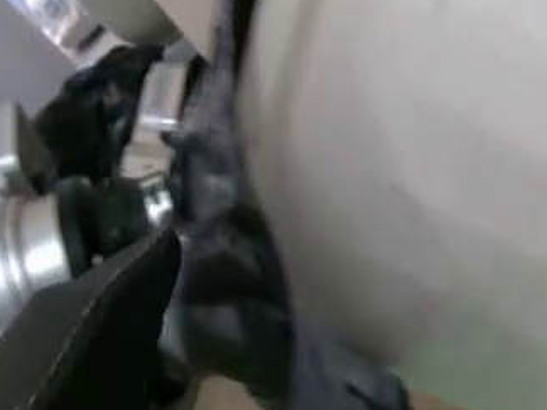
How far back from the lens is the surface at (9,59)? 138.1 cm
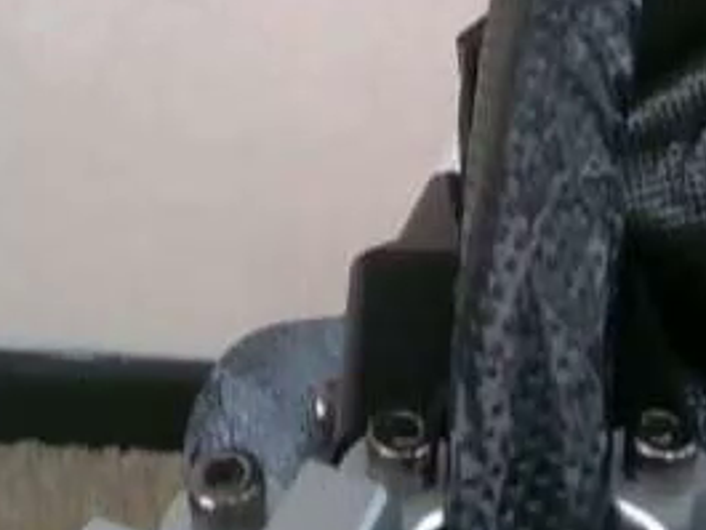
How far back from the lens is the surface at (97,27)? 38.3 cm
